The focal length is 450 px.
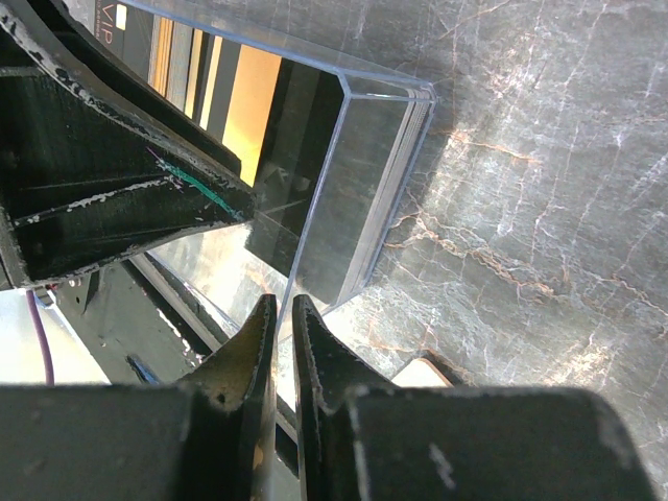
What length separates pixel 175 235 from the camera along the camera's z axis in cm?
15.1

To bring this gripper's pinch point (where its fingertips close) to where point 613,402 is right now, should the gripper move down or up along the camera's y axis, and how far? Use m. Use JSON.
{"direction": "down", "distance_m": 0.032}

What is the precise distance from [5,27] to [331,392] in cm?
10.3

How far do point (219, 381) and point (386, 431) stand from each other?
2.02 inches

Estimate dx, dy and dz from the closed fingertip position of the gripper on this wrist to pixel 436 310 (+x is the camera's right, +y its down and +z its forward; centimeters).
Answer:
(5.6, 0.6, 3.6)

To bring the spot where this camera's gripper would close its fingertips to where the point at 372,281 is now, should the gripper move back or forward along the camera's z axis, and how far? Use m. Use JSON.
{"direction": "forward", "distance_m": 0.050}

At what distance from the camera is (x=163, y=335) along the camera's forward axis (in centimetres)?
30.4

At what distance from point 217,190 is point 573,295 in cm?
12.4

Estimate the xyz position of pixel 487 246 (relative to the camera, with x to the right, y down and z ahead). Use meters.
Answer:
(0.055, -0.001, 0.167)

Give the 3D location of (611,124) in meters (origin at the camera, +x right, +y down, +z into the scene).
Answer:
(0.080, -0.037, 0.139)

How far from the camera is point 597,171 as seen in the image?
0.472 ft

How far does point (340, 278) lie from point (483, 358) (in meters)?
0.063

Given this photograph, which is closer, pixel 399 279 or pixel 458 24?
pixel 458 24

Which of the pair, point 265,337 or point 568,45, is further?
point 568,45

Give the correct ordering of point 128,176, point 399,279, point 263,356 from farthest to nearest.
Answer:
point 399,279 → point 128,176 → point 263,356

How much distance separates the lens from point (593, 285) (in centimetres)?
15.1

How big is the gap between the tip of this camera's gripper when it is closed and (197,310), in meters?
0.151

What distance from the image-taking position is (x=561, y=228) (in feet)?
0.501

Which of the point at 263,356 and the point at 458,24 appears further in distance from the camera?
the point at 458,24

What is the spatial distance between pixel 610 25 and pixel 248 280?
182 mm

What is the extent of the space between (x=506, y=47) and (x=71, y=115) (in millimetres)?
133

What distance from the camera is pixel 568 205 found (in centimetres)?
15.0

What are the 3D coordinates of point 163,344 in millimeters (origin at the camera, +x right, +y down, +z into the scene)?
(-120, 67, 306)

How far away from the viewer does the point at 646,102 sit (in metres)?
0.134

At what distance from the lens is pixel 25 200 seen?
0.385ft

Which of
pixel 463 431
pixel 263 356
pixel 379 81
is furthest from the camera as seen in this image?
pixel 379 81

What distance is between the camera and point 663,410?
0.149 metres
